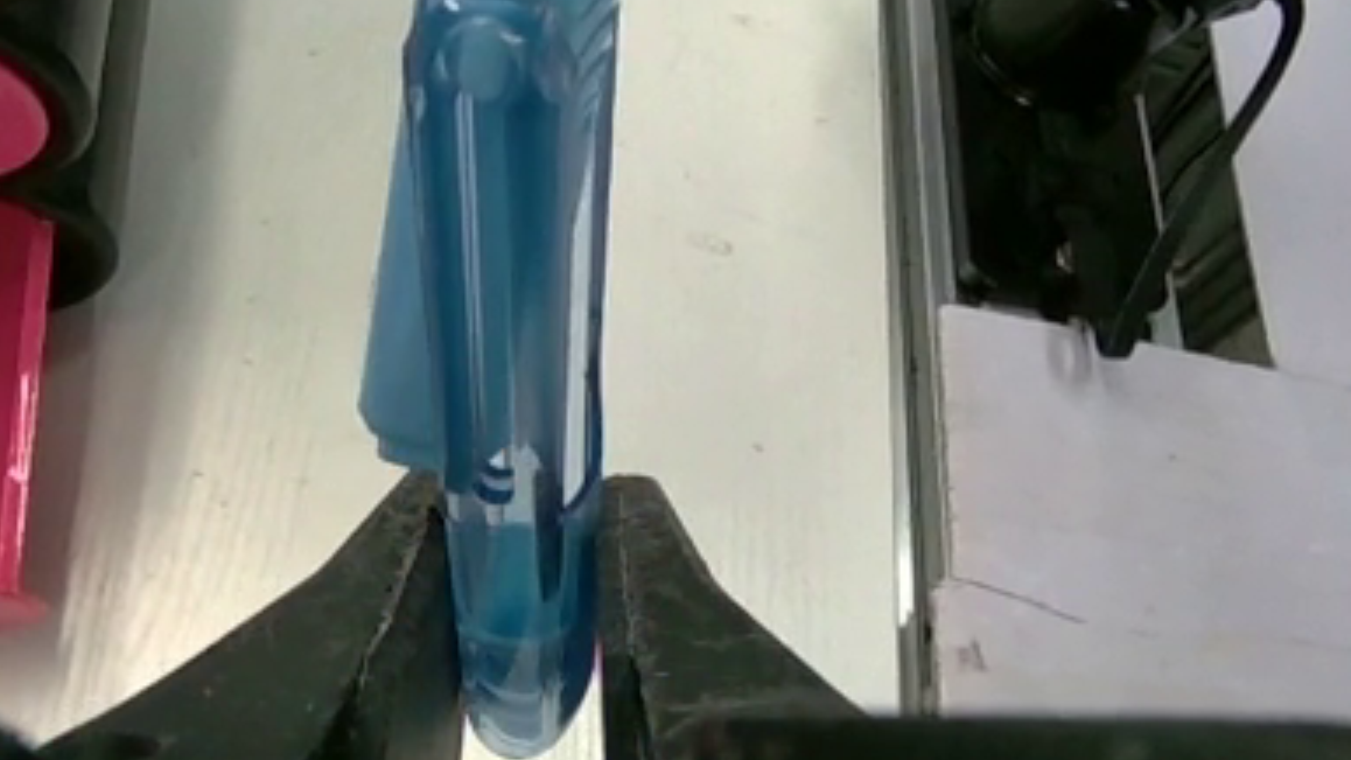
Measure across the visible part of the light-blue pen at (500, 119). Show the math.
Physical size ≈ 1.3 cm
Endpoints: (403, 112), (609, 127)
Size in the image = √((609 − 403)² + (127 − 112)²) = 207 px
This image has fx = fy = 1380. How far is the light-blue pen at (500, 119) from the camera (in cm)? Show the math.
Depth = focal length × physical size ÷ size in the image = 1380 × 1.3 ÷ 207 = 8.7 cm
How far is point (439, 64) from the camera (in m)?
0.084
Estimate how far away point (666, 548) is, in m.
0.118
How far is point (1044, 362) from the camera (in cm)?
42.7
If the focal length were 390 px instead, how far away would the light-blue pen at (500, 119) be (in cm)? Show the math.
Depth = focal length × physical size ÷ size in the image = 390 × 1.3 ÷ 207 = 2.4 cm
